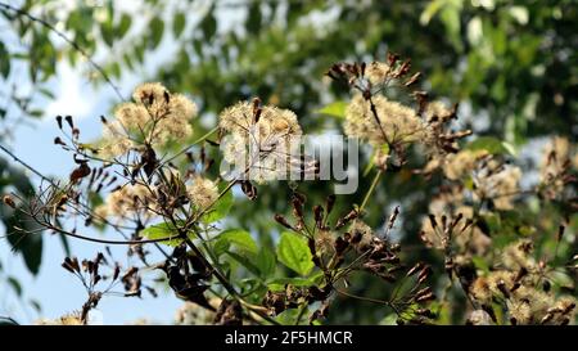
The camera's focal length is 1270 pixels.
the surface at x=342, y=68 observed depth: 0.545 m
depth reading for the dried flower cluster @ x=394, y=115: 0.550 m
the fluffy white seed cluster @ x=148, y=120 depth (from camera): 0.504 m
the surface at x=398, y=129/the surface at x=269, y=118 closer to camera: The surface at x=269, y=118
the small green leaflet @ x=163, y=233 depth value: 0.494 m
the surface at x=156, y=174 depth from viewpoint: 0.493 m
